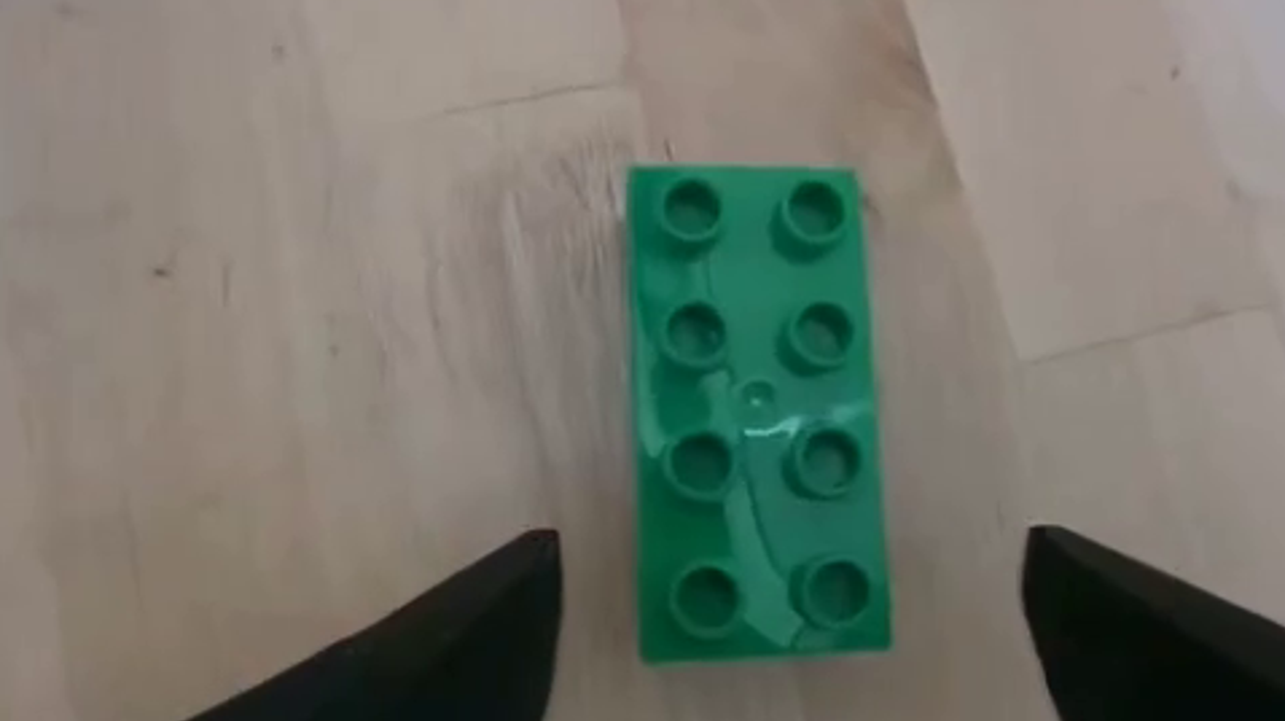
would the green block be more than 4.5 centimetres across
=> nope
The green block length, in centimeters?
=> 5.6 centimetres
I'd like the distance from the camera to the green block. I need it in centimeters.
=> 10.0 centimetres
